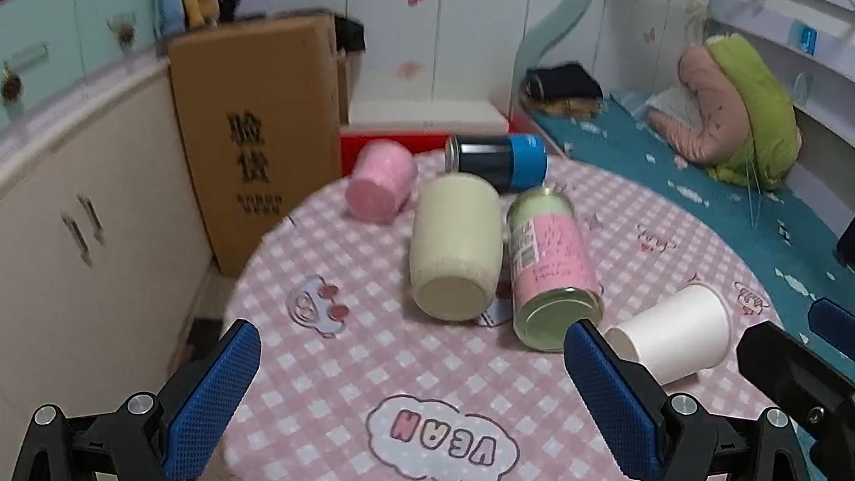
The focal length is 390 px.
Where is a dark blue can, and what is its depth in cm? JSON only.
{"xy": [511, 161], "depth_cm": 42.7}
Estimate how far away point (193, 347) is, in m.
1.020
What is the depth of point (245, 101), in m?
0.937
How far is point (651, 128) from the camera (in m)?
1.492
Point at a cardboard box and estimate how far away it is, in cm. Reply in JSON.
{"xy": [255, 91], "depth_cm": 92.3}
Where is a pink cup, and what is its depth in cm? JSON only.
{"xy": [385, 173], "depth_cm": 38.5}
